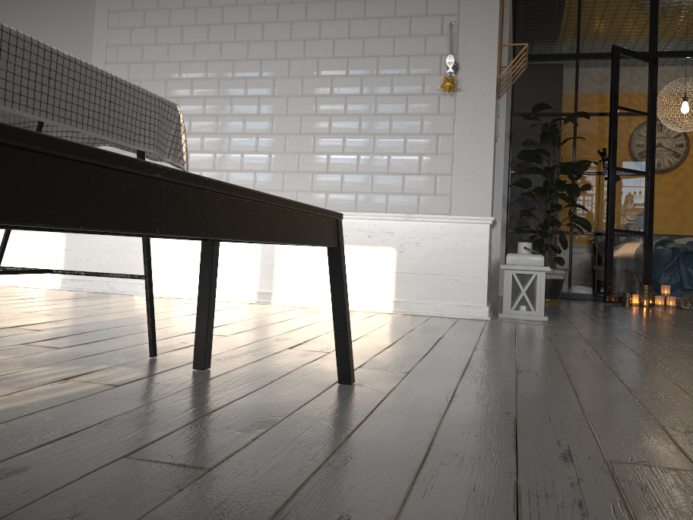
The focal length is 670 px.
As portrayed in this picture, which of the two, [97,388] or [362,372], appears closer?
[97,388]

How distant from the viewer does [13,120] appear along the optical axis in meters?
2.22

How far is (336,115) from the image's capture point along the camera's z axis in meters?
4.13

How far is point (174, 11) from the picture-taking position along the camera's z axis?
4386mm

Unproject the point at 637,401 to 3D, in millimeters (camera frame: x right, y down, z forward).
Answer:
(768, 371, 1801)

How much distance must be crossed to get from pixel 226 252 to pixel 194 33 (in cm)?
146

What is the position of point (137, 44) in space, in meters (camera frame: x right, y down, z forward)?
(-1.41, -1.45, 4.46)

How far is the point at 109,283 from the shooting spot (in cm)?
451

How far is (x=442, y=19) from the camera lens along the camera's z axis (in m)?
3.96

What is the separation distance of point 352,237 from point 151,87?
171 cm

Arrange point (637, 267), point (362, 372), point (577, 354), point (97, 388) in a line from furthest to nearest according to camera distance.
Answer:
point (637, 267)
point (577, 354)
point (362, 372)
point (97, 388)

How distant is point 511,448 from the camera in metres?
1.30

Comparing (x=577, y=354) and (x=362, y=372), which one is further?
(x=577, y=354)

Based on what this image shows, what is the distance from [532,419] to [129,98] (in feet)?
4.27

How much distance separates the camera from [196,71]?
171 inches

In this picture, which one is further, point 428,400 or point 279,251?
point 279,251

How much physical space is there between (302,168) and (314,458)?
314cm

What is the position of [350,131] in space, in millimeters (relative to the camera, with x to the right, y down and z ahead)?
(26, -792, 4096)

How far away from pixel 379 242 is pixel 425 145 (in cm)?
64

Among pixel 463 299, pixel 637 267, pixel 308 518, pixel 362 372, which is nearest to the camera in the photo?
pixel 308 518

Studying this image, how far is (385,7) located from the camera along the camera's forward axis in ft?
13.3

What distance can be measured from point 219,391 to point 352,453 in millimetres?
557

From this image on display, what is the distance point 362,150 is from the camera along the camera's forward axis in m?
4.08
